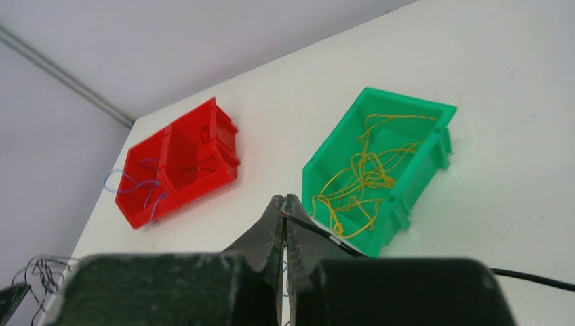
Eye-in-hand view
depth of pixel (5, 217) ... 641 millimeters
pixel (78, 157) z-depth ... 799 millimeters
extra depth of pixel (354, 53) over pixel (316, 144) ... 79 millimeters
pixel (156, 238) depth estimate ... 559 millimeters
